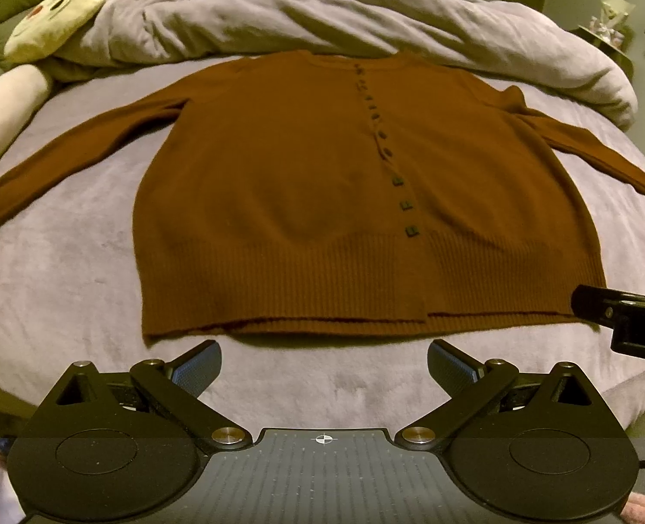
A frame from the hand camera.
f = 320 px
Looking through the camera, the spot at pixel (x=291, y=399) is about 19.1 centimetres away.
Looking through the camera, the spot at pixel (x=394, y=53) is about 49.3 centimetres away.
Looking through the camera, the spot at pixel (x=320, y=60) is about 47.8 centimetres away.
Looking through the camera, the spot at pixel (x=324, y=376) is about 20.0 centimetres away.
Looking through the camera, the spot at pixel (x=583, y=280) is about 23.6 centimetres away.
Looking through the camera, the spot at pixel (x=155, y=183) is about 26.7 centimetres away.
